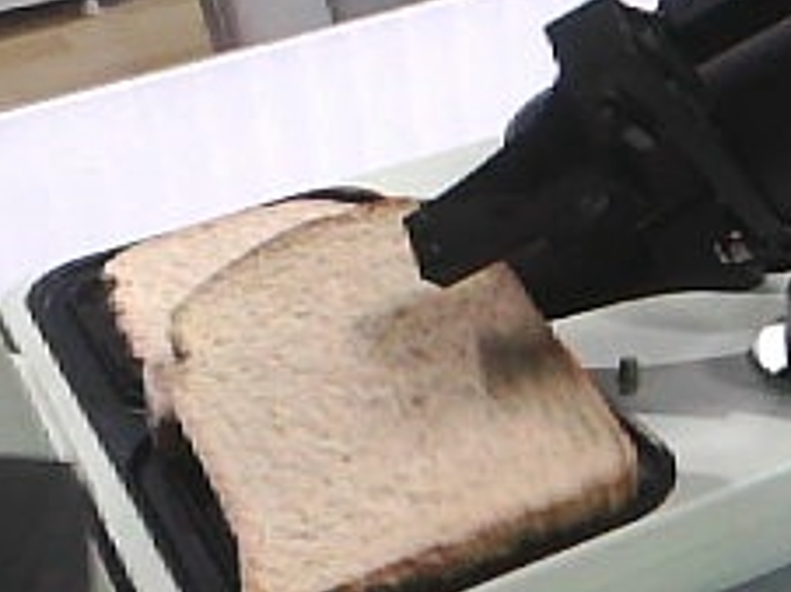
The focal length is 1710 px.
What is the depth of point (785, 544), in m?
0.481
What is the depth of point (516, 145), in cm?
45.1
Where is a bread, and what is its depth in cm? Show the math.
Pixel: (400, 432)
Edge pixels: (209, 474), (549, 335)
Apparent span = sqrt((549 - 209)^2 + (474 - 335)^2) = 367 px
Physical span ≈ 10.4 cm
Depth = focal length * physical span / apparent span = 1710 * 10.4 / 367 = 48.5 cm
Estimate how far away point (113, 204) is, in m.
0.803
